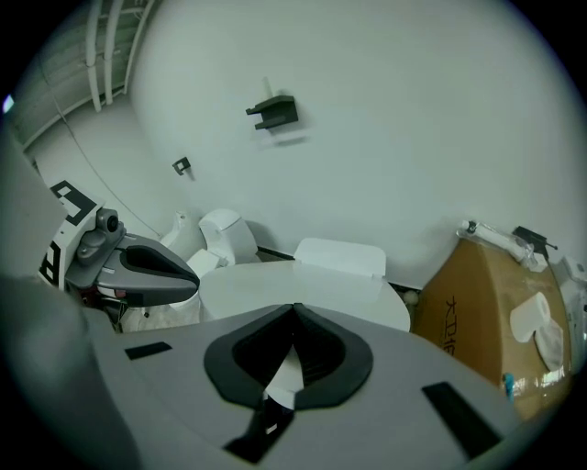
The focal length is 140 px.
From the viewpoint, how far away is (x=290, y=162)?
591 millimetres

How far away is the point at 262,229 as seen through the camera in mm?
1114

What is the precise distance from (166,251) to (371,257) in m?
0.618

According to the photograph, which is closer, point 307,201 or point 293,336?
point 293,336

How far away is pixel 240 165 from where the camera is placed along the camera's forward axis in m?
0.747

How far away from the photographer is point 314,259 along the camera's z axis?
0.595m

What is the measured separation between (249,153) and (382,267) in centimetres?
82.5

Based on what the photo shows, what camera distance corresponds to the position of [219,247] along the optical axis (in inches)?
35.46

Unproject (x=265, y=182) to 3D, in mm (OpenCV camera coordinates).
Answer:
(-161, -307, 750)

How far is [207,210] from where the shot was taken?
1.457m

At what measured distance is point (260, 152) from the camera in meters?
0.626

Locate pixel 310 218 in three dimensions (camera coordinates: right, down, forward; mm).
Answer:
(93, -103, 775)

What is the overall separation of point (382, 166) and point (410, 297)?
83.3 cm

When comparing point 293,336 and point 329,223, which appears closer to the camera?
point 293,336

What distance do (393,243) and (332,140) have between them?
1.809ft

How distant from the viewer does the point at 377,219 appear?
574 mm

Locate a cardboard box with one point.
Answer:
[487,312]

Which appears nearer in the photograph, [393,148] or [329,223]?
[393,148]
